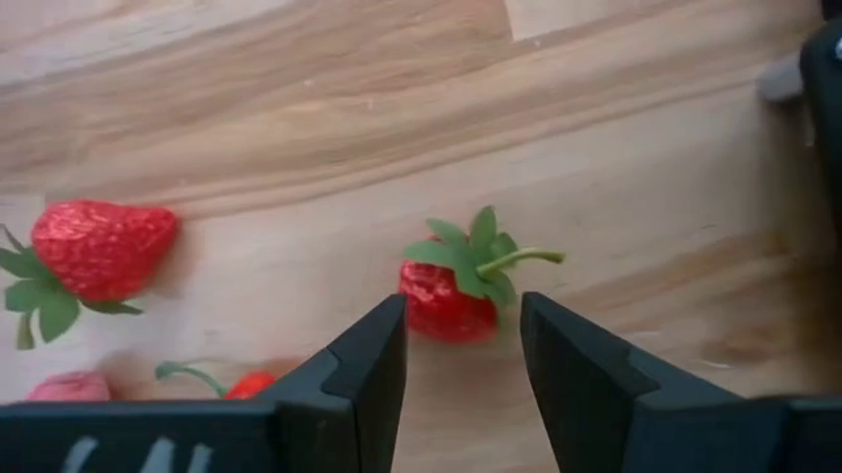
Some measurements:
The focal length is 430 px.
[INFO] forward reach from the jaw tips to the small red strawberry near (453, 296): 1.4 centimeters.
